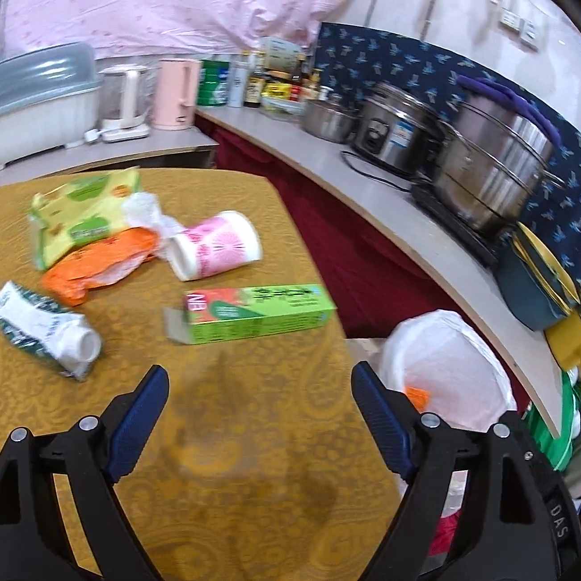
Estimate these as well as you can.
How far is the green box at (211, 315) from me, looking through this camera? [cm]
23.9 centimetres
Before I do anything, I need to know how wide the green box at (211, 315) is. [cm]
4.8 centimetres
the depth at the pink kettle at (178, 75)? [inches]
23.6 inches
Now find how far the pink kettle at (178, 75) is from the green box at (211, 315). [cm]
76.7 centimetres
